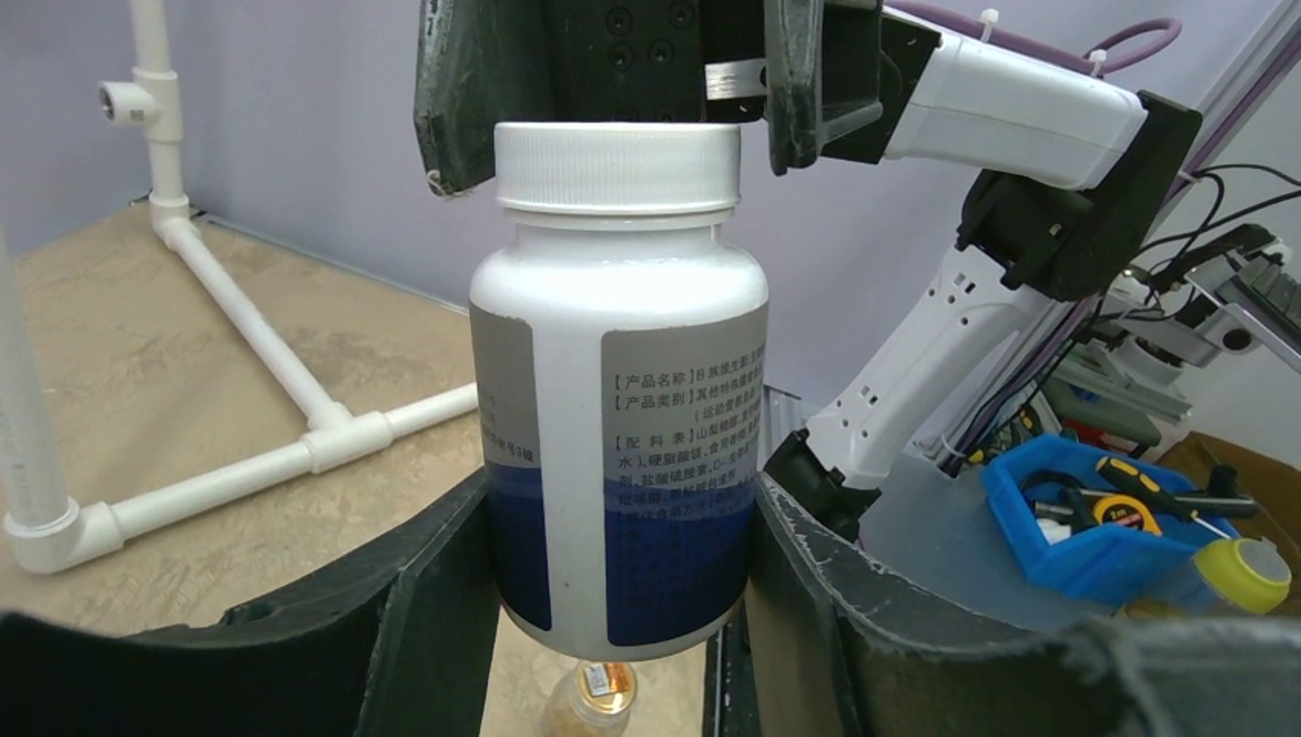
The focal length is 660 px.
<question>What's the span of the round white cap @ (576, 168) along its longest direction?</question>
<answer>0.035 metres</answer>
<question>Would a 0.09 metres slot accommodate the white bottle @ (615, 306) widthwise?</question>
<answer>Yes</answer>
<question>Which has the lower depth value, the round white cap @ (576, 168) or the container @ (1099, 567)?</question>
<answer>The round white cap</answer>
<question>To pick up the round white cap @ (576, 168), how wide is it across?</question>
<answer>0.012 metres</answer>
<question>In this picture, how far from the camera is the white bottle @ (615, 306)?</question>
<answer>0.092 metres</answer>
